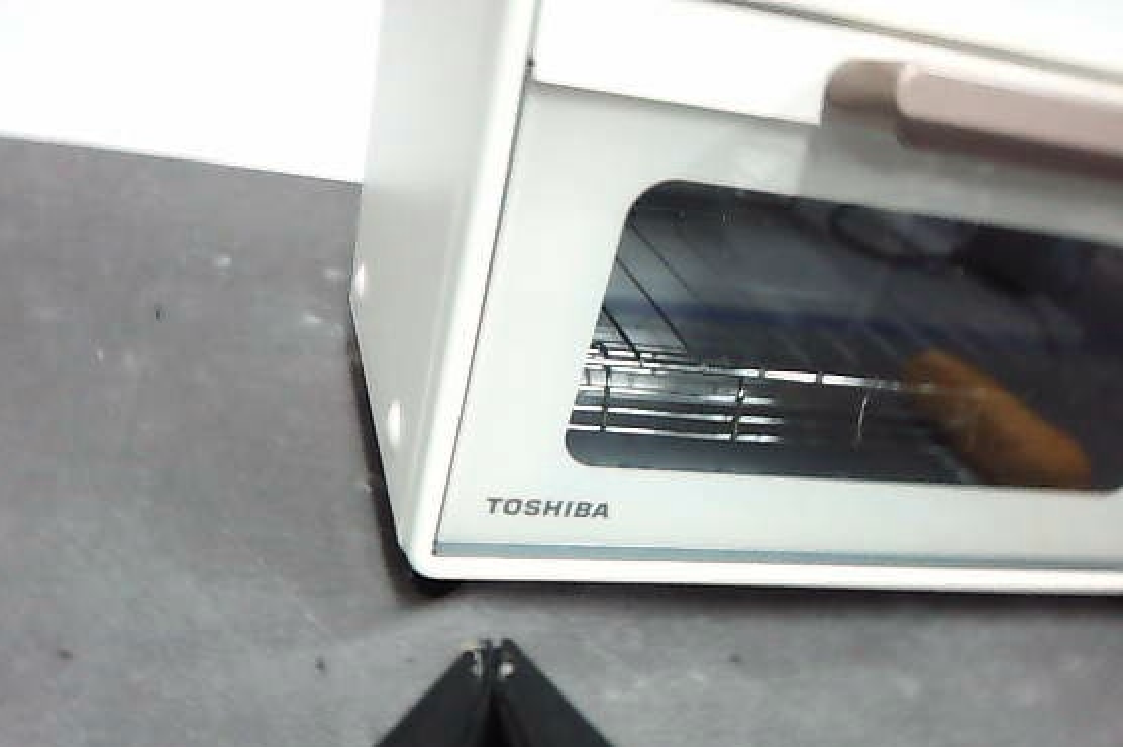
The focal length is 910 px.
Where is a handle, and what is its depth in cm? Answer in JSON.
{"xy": [942, 112], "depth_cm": 20.1}
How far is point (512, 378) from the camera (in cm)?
24.8
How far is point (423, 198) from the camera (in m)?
0.282
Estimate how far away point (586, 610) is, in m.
0.328
